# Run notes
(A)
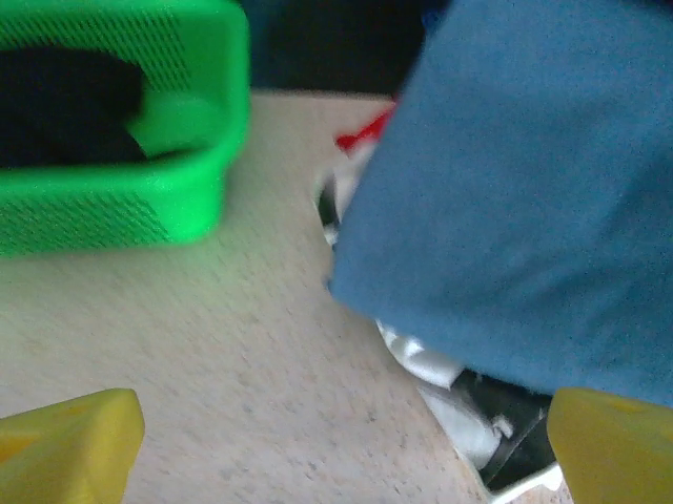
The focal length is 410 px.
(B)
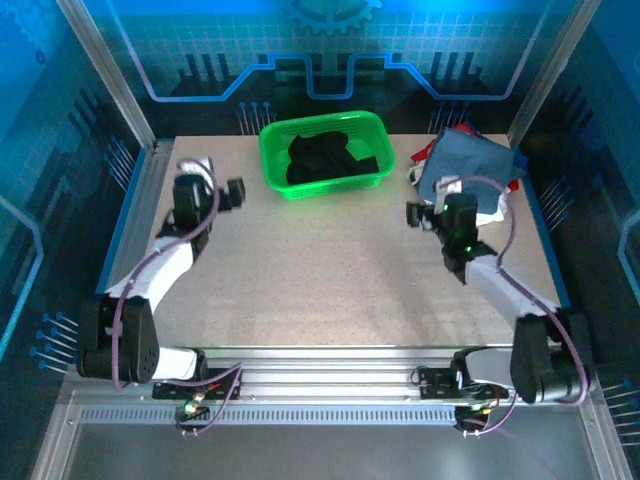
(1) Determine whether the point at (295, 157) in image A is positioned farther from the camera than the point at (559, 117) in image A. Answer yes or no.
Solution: yes
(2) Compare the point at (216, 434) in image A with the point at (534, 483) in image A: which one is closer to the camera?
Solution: the point at (534, 483) in image A
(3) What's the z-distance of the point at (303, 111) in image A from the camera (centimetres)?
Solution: roughly 42.5 centimeters
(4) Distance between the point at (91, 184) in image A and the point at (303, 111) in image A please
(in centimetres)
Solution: roughly 24.7 centimeters
